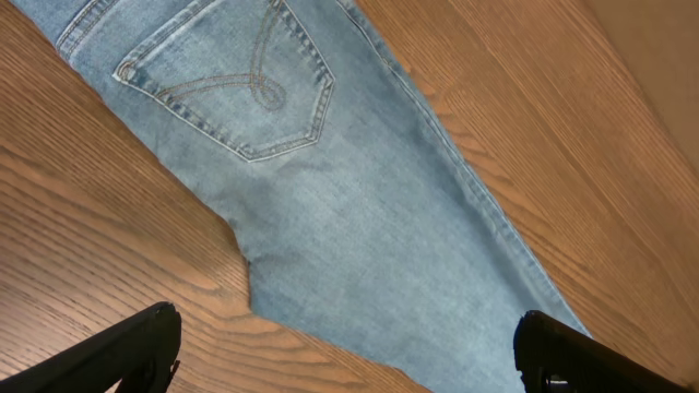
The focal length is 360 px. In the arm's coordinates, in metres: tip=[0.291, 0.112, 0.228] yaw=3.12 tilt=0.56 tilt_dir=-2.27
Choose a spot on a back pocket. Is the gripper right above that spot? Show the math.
Back pocket: at (229, 64)
Spot straight below the gripper: (251, 227)
Offset right in the picture ≈ -0.018 m
Offset up in the picture ≈ 0.142 m
Picture right, in the arm's axes = (cos(yaw), sin(yaw)) = (cos(3.12), sin(3.12)) = (-1.000, 0.022)
Picture up, in the arm's axes = (-sin(yaw), cos(yaw)) = (-0.022, -1.000)
Move = offset right × picture right + offset up × picture up = -0.018 × (-1.000, 0.022) + 0.142 × (-0.022, -1.000) = (0.015, -0.142) m
New position = tip + move = (0.291, 0.112) + (0.015, -0.142) = (0.306, -0.030) m
Length of the move = √(0.015² + (-0.142)²) = 0.143 m
Lined up (within 0.02 m)? 0.143 ≥ 0.02, so no
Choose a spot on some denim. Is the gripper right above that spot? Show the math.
Denim: at (258, 87)
Spot straight below the gripper: (251, 227)
Offset right in the picture ≈ 0.005 m
Offset up in the picture ≈ 0.124 m
Picture right, in the arm's axes = (cos(yaw), sin(yaw)) = (cos(3.12), sin(3.12)) = (-1.000, 0.022)
Picture up, in the arm's axes = (-sin(yaw), cos(yaw)) = (-0.022, -1.000)
Move = offset right × picture right + offset up × picture up = 0.005 × (-1.000, 0.022) + 0.124 × (-0.022, -1.000) = (-0.008, -0.124) m
New position = tip + move = (0.291, 0.112) + (-0.008, -0.124) = (0.283, -0.012) m
Length of the move = √((-0.008)² + (-0.124)²) = 0.124 m
Lined up (within 0.02 m)? 0.124 ≥ 0.02, so no
